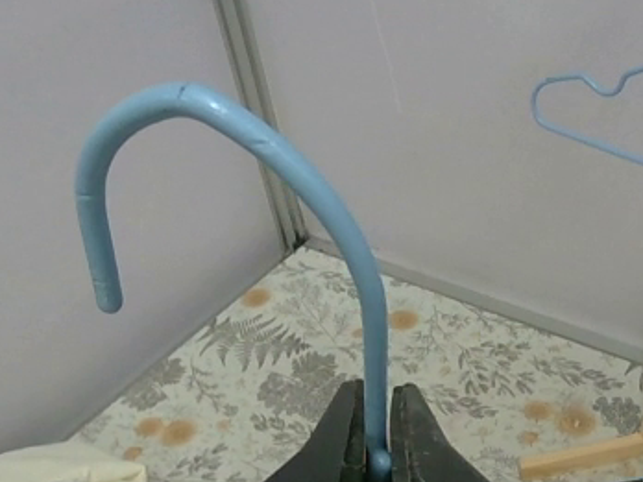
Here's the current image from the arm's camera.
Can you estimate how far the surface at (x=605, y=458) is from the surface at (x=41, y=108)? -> 26.8 in
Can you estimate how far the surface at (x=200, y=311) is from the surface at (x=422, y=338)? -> 12.8 in
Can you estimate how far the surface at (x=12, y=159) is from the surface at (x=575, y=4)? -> 22.8 in
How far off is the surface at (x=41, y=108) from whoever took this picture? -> 31.4 in
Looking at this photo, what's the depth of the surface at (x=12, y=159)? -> 31.0 in
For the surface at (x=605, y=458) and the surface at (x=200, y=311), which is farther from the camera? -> the surface at (x=200, y=311)
